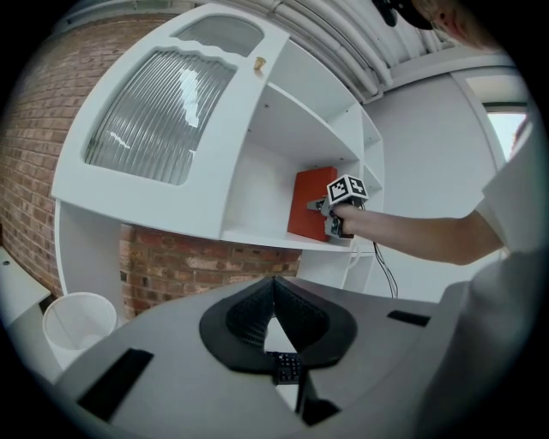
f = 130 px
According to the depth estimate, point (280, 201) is 0.51 metres from the camera.
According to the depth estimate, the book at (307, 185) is 0.49 metres from the camera.
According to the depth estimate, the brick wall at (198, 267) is 0.43 metres from the camera.
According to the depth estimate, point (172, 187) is 0.13 metres from the camera.
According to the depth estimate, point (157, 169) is 0.13 metres from the camera.
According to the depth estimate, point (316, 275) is 0.48 metres from the camera.
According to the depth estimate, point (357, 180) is 0.30 metres from the camera.
